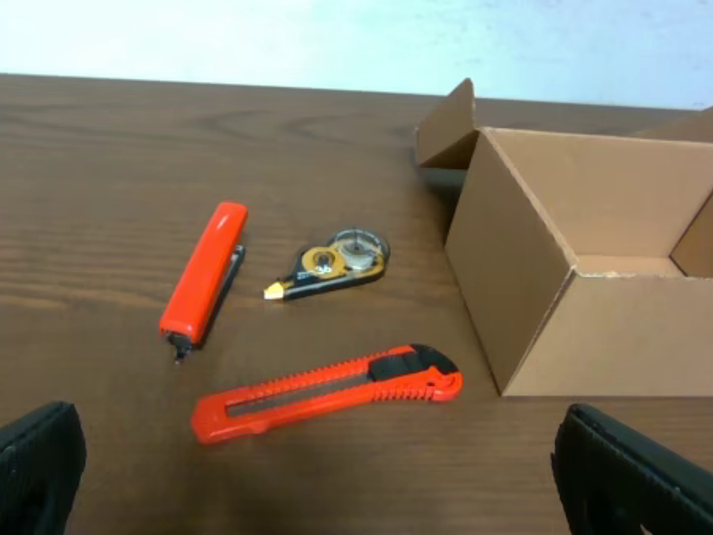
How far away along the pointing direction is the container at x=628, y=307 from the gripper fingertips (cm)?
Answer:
Roughly 13.1 centimeters.
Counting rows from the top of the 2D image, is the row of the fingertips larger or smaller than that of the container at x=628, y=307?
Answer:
Larger.
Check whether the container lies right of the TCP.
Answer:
Yes.
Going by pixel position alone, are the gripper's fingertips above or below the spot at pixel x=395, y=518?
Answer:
Above.
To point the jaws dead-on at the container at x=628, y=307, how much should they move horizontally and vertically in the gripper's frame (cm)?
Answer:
Right: 14.6 centimeters / down: 5.5 centimeters.
